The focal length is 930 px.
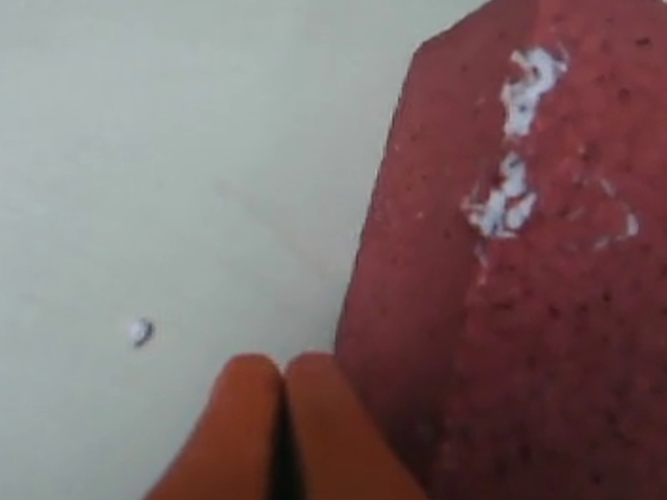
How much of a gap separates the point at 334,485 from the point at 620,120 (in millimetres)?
58

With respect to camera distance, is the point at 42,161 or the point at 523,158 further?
the point at 42,161

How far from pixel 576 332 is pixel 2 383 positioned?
0.089 metres

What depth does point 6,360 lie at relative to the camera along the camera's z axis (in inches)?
5.81

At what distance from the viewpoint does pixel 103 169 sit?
15.2 centimetres

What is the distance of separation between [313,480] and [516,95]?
0.054 m

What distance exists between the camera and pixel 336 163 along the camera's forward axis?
0.536 ft

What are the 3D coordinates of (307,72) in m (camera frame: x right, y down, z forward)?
(-0.004, -0.031, 0.163)

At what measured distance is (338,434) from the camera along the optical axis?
0.311 ft

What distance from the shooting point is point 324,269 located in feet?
0.533

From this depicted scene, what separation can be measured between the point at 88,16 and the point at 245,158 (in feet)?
0.117

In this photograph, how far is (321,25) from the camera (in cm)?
16.3

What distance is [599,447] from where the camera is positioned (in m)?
0.113

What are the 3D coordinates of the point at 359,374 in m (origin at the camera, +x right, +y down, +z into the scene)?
(0.004, 0.018, 0.141)

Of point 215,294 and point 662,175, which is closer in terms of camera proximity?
point 662,175

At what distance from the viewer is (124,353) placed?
0.501 ft

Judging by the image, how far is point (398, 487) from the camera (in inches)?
3.39

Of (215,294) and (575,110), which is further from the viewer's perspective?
(215,294)

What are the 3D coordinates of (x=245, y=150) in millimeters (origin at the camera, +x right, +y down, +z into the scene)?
(-15, -17, 159)

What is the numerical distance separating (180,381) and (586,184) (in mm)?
75
